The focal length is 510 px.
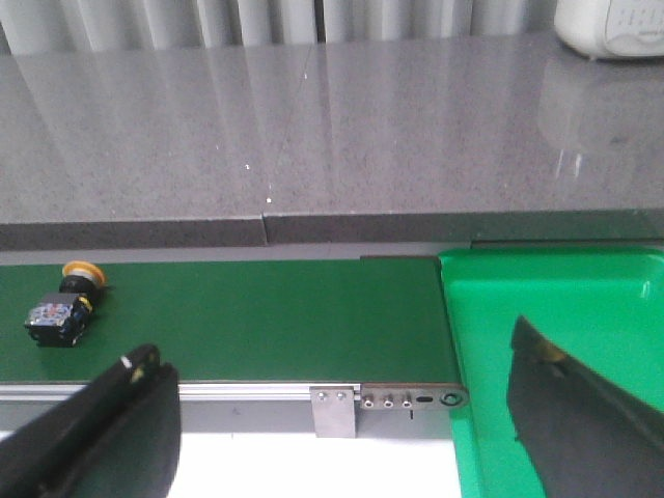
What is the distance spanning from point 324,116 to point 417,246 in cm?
27.8

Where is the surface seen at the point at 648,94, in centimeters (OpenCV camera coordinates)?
(45.1, -20.0, 72.6)

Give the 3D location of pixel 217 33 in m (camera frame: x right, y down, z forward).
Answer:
(-0.233, -0.425, 1.074)

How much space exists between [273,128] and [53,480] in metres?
0.671

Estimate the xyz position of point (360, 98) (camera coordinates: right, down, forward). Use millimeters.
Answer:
(49, -215, 790)

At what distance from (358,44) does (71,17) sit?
607mm

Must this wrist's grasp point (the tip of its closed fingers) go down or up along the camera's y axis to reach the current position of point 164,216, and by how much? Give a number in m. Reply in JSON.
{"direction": "up", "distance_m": 0.054}

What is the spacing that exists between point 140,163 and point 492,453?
1.683 feet

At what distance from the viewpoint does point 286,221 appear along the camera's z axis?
1.778 feet

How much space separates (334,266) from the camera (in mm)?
500

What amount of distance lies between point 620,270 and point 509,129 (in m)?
0.224

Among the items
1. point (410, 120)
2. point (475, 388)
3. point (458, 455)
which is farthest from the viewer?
point (410, 120)

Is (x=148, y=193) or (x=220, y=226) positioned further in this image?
(x=148, y=193)

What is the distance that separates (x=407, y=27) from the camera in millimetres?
1033

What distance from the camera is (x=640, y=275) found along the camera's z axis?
549mm

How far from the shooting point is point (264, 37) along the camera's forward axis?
1.077 meters

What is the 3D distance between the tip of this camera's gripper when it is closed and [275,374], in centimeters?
30.1

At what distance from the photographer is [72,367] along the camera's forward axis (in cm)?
42.3

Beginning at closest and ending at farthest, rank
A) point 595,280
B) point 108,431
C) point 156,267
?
point 108,431
point 156,267
point 595,280

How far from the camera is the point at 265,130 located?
2.338ft

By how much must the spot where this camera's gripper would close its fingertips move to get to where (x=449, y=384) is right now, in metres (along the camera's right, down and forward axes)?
(0.088, 0.079, 0.271)

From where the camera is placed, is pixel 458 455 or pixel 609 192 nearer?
pixel 458 455

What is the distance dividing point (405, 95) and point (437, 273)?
389 millimetres

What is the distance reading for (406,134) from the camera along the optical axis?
0.674 m

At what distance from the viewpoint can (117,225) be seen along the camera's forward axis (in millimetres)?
550

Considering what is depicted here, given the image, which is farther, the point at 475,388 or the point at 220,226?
the point at 220,226

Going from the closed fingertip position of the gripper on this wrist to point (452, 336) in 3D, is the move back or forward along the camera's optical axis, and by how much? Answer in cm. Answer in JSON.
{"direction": "forward", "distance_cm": 31.4}
